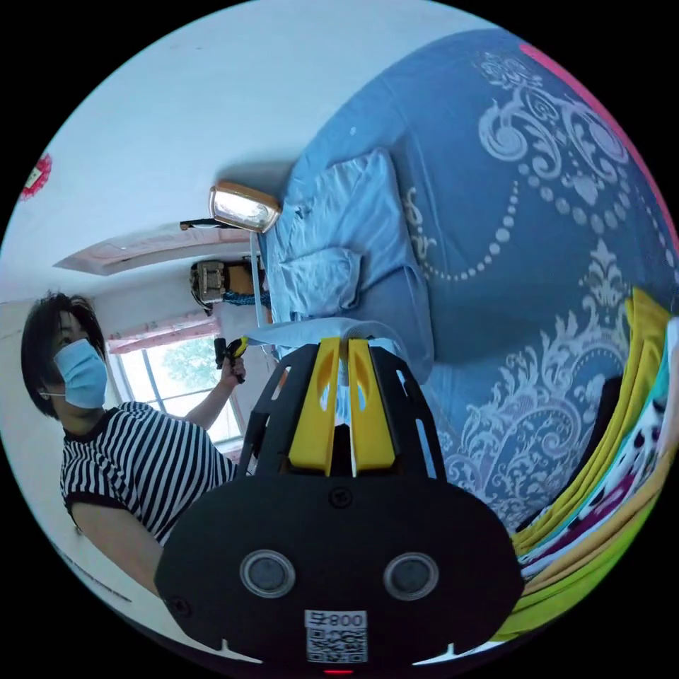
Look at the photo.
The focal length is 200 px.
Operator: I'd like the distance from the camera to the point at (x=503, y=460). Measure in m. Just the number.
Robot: 0.245
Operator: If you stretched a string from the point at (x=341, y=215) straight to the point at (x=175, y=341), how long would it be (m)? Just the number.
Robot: 3.916
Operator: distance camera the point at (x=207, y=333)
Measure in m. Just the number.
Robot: 3.146
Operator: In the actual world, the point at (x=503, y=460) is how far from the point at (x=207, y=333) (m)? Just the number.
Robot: 4.016
